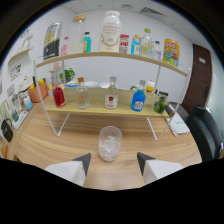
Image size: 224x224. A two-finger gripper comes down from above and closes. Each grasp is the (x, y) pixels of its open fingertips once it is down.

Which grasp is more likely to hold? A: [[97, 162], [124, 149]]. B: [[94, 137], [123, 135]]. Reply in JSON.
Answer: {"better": "B", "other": "slips"}

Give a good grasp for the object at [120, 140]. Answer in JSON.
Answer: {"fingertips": [[95, 139], [124, 141]]}

